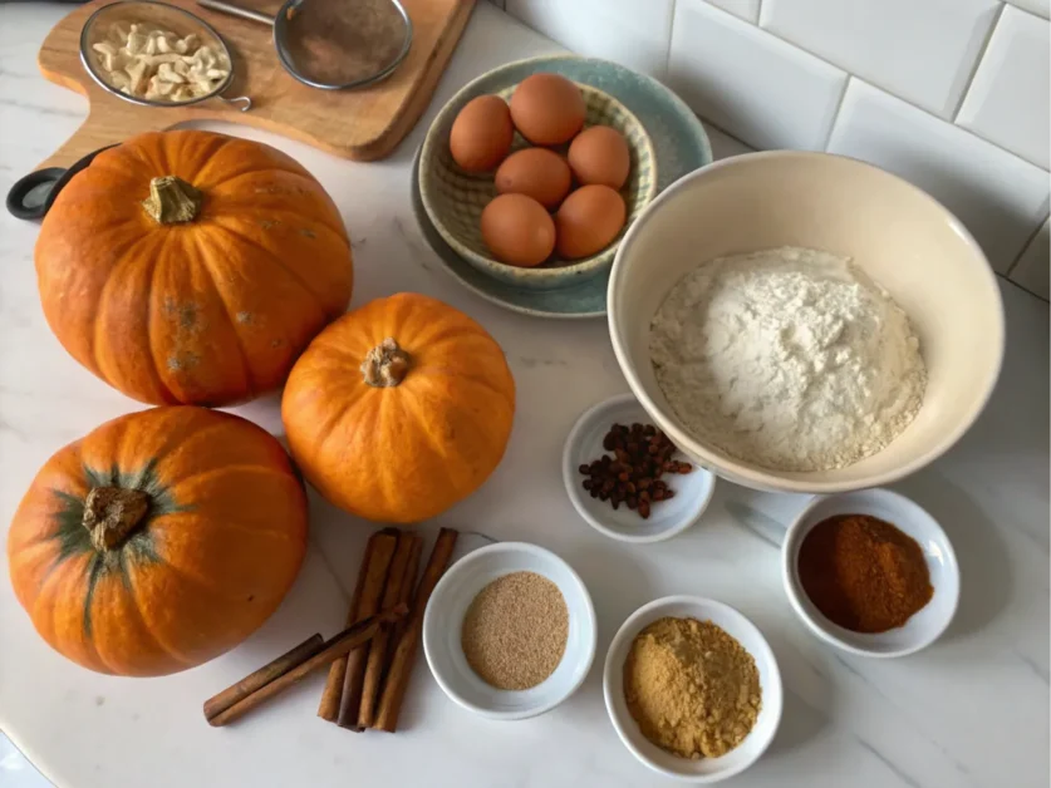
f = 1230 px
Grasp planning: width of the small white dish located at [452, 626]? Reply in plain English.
Maybe 9.6 cm.
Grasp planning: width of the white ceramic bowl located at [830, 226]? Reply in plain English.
Maybe 21.9 cm.
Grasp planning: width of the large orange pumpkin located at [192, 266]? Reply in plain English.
Maybe 17.1 cm.
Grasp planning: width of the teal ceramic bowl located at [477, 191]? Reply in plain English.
Maybe 15.3 cm.
